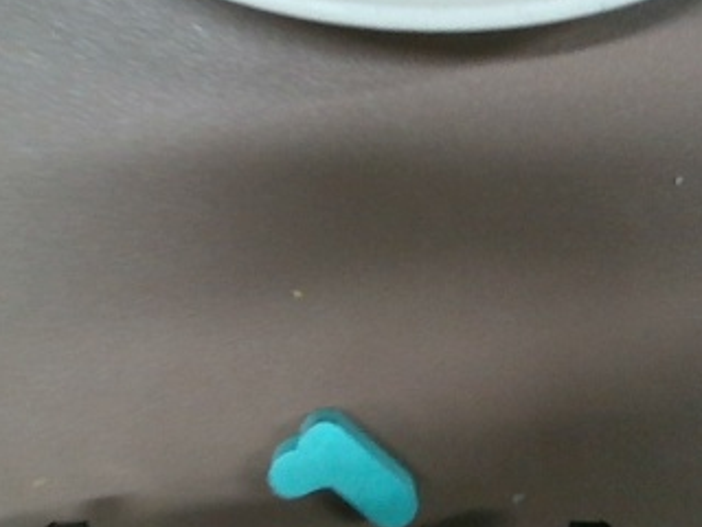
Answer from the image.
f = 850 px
Operator: What's the depth of the spot at pixel (86, 157) in this frame? Round it.
Robot: 15 cm
Operator: how far the spot at pixel (345, 238) from the spot at pixel (422, 503)
Round it.
Robot: 5 cm
Operator: Guess how far the spot at pixel (266, 295) is from the lens. Round it.
Robot: 15 cm
Operator: Guess how far the spot at pixel (345, 238) is from the lens. Round it.
Robot: 15 cm
Operator: distance camera the spot at pixel (121, 77)
Round it.
Robot: 15 cm
Operator: how far away is the spot at pixel (422, 503) from the camera in this shot
Round it.
Robot: 16 cm
